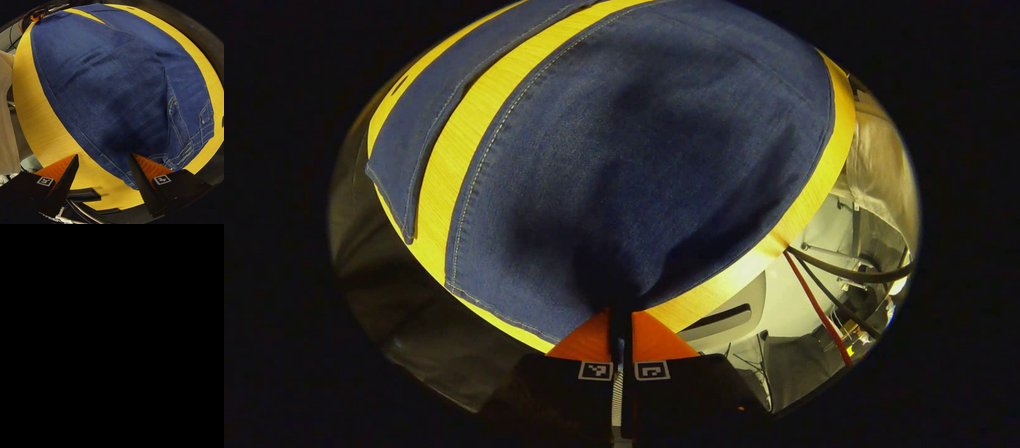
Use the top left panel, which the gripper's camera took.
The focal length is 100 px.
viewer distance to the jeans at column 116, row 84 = 5.5 inches
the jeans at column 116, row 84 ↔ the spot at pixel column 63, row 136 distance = 4.6 inches
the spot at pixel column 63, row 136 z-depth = 5.1 inches
